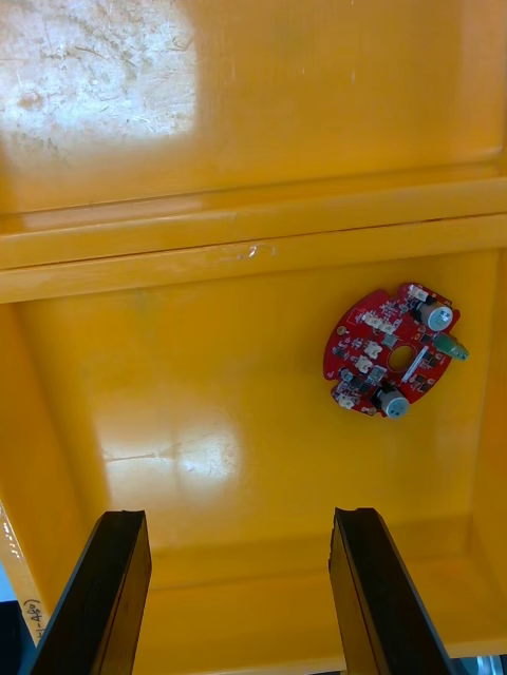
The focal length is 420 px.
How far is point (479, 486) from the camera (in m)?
0.31
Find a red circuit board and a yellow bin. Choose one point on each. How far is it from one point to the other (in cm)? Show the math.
Red circuit board: at (395, 322), depth ≈ 25.2 cm
Yellow bin: at (179, 237), depth ≈ 18.1 cm
Gap in the image plane ≈ 12.6 cm
Depth gap = 25.2 - 18.1 = 7.1 cm
Total distance = √(gap in the image plane² + depth gap²) = √(12.6² + 7.1²) = 14.5 cm
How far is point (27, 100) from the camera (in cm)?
21.5
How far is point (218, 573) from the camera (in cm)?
33.8
